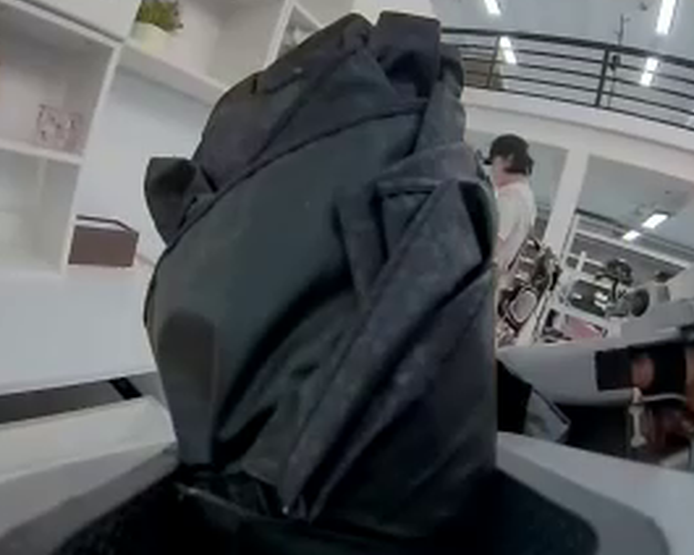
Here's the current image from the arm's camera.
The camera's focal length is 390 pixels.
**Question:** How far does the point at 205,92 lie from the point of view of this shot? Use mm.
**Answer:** 947 mm.

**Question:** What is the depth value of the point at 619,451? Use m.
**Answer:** 0.183 m.

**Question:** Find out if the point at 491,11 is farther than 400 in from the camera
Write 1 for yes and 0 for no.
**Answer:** 0

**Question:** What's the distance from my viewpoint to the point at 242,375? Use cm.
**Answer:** 8.1 cm.

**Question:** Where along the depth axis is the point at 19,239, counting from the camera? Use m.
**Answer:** 0.766 m.

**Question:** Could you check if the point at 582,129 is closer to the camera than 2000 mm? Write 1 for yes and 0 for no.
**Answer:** 0

